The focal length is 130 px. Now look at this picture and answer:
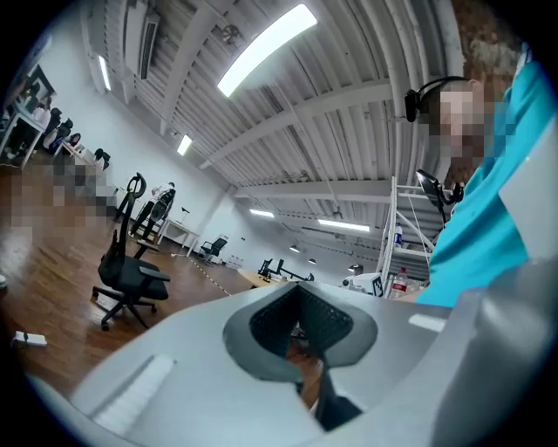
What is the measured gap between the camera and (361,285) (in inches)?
10.65

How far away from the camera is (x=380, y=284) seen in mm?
257

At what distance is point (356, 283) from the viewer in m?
0.288

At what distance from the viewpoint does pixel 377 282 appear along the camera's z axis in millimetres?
256

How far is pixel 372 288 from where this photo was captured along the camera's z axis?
245mm

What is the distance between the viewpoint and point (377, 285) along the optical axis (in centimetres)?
25.2
